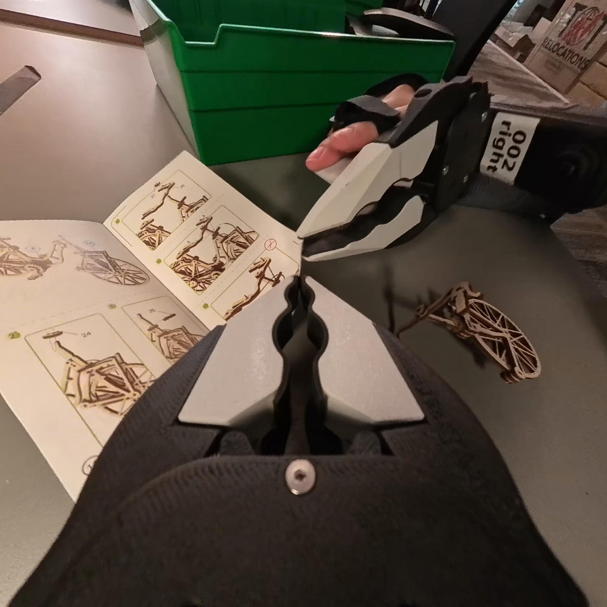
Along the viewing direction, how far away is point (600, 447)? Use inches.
Looking through the camera, point (600, 447) is about 6.7 inches away.
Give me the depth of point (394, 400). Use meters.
The z-distance from the camera to point (394, 400) is 0.069 meters.
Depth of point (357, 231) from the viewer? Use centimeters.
Along the camera's viewing axis, point (357, 231) is 15.6 centimeters out.
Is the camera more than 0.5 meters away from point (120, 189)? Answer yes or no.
no
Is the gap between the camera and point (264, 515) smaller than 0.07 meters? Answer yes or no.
yes
